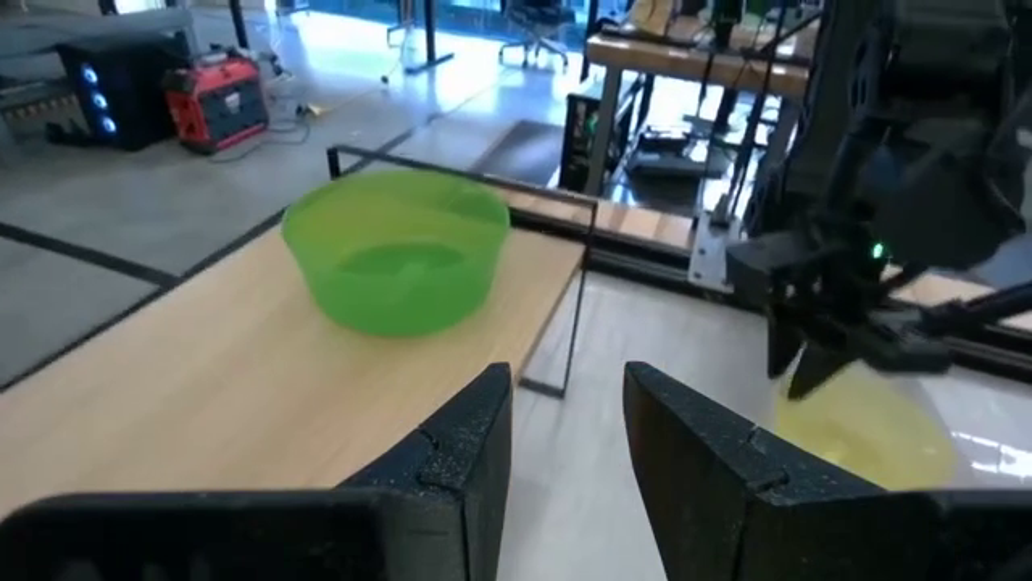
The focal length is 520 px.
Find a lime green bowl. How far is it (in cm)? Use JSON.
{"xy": [392, 233], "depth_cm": 31.9}
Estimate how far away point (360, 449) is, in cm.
21.7
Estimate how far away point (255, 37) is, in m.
3.878
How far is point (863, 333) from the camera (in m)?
0.343
